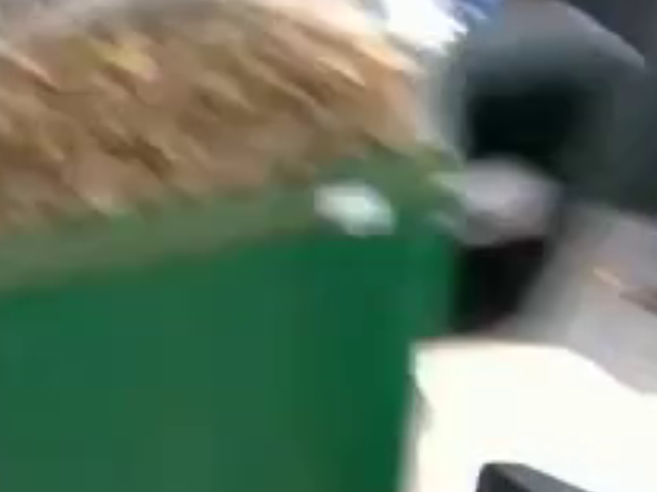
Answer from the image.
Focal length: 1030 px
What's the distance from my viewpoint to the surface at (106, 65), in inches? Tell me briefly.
The surface at (106, 65) has a depth from the camera of 2.7 in.
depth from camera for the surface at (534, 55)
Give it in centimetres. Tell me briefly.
The surface at (534, 55) has a depth from the camera of 17.5 cm.
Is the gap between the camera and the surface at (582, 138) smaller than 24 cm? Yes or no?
yes
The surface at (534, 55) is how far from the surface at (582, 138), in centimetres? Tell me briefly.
Measured point to point, the surface at (582, 138) and the surface at (534, 55) are 1.8 cm apart.
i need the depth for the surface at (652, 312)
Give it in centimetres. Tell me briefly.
The z-distance from the camera to the surface at (652, 312) is 398.5 cm.
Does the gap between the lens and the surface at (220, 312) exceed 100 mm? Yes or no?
no
